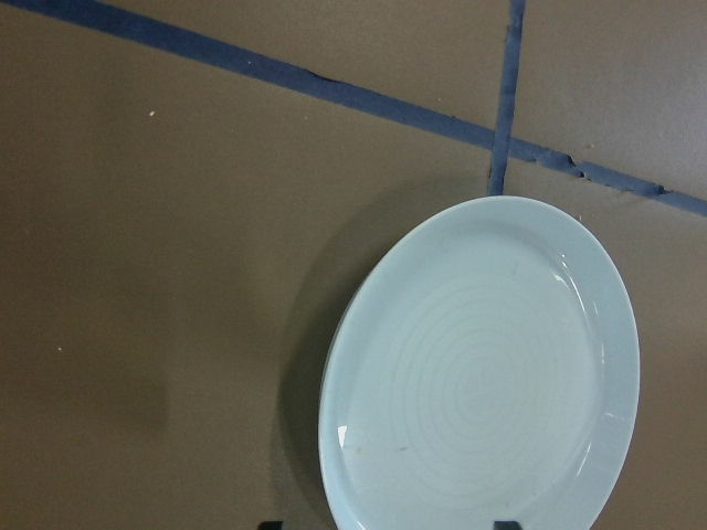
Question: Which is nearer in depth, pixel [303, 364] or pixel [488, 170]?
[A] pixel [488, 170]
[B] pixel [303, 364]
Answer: B

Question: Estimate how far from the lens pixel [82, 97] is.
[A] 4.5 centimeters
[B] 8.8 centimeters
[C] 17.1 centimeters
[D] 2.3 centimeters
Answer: C

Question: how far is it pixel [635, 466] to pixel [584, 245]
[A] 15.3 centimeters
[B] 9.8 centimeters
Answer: A

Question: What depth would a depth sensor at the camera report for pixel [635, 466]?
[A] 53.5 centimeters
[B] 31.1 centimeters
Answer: B

